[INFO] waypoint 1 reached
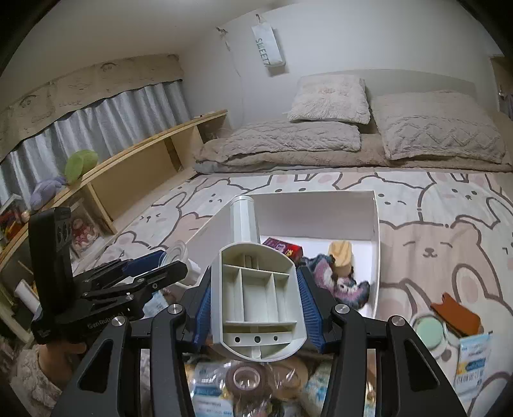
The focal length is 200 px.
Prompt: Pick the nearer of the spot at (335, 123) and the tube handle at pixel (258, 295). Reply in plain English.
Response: That's the tube handle at pixel (258, 295).

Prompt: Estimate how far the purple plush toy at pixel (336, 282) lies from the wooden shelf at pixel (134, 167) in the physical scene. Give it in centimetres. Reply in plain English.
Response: The distance is about 114 centimetres.

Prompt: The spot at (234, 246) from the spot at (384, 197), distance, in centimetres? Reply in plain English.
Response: Best guess: 52 centimetres.

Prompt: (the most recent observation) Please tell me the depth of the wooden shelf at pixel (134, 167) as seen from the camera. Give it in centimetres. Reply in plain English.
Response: Depth: 95 centimetres.

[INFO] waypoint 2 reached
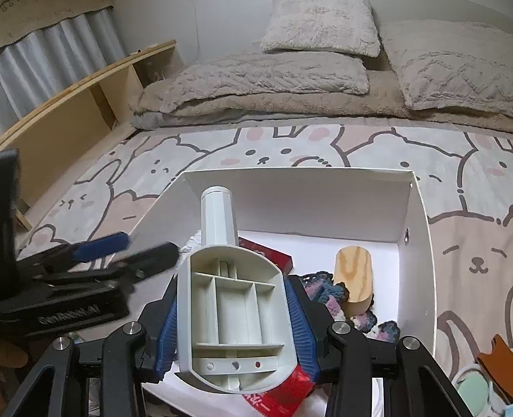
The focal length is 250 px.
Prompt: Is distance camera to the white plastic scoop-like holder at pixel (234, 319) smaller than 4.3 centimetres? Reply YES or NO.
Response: NO

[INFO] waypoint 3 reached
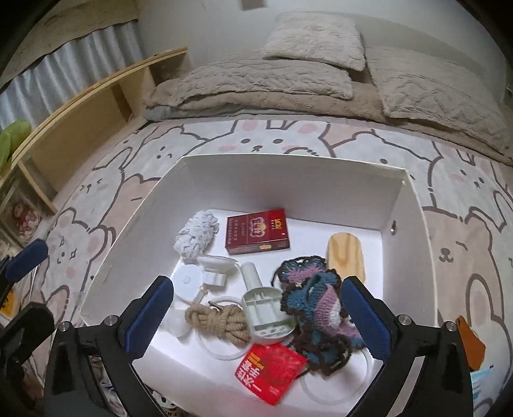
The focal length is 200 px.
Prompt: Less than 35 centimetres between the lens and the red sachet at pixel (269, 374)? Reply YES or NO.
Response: YES

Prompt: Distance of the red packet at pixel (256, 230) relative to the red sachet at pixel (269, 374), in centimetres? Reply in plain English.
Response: It's about 18 centimetres.

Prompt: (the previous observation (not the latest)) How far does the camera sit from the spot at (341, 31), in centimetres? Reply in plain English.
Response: Roughly 60 centimetres.

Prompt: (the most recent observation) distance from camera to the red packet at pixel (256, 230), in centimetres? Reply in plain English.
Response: Somewhere near 28 centimetres.

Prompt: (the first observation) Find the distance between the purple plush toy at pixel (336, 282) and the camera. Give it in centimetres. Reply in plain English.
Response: Approximately 27 centimetres.

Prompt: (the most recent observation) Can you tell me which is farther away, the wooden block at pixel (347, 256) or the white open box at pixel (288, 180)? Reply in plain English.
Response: Probably the white open box.

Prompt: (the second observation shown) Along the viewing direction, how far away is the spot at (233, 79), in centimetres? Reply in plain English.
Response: 68 centimetres.

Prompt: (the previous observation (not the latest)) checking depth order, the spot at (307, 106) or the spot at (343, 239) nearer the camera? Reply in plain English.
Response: It looks like the spot at (343, 239) is nearer.

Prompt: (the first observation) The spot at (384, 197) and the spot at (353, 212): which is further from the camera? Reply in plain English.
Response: The spot at (384, 197) is further away.

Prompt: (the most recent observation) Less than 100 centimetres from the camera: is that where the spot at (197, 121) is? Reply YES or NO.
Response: YES

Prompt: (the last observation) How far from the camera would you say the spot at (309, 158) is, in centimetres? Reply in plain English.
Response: It's about 21 centimetres away.

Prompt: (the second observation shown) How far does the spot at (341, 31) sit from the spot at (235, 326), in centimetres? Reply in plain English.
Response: It comes to 83 centimetres.

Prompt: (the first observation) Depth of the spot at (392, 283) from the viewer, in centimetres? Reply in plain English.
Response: It's roughly 27 centimetres from the lens.

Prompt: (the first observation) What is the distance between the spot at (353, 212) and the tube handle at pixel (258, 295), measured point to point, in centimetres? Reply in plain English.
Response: 31 centimetres

